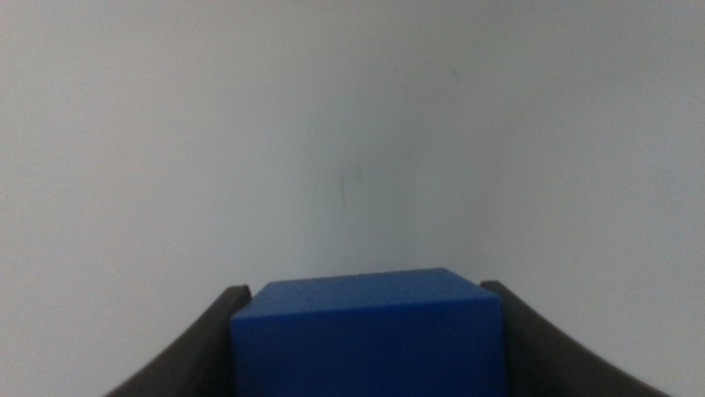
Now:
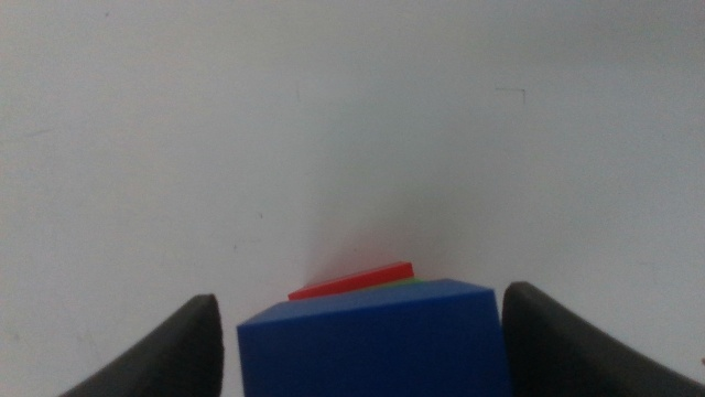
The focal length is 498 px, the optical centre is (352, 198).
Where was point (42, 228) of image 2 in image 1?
out of view
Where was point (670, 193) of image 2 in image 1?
out of view
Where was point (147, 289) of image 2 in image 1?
out of view
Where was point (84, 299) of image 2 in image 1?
out of view
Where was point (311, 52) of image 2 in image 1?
out of view
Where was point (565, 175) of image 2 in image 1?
out of view
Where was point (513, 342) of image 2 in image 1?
on the gripper
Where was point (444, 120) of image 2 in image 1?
out of view
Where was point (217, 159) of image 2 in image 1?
out of view
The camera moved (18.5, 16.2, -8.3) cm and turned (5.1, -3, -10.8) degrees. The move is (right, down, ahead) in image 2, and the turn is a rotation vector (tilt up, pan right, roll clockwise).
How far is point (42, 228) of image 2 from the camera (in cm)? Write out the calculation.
Same point in image 1: out of view, so can't triangulate
Depth ≈ 24.9 cm
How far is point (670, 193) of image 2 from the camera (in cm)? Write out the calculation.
Same point in image 1: out of view, so can't triangulate
Depth ≈ 25.6 cm
